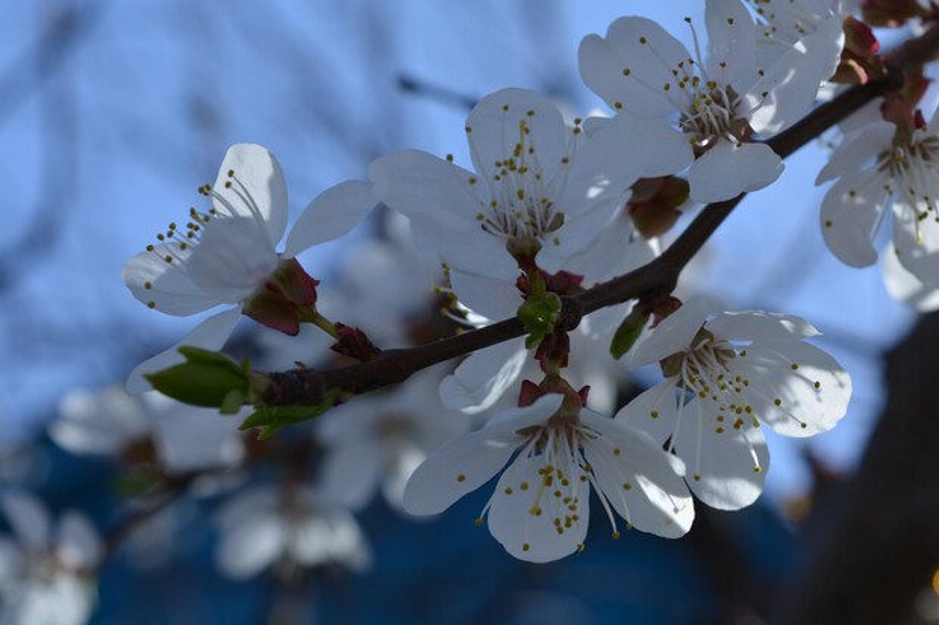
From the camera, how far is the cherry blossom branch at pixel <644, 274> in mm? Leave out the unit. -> 167
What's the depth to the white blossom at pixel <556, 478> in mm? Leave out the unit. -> 173
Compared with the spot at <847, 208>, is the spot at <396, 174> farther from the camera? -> No.
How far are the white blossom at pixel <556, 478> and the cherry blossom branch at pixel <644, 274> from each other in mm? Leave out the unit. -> 22
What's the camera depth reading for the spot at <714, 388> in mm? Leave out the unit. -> 176
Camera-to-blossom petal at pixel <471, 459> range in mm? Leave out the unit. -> 167
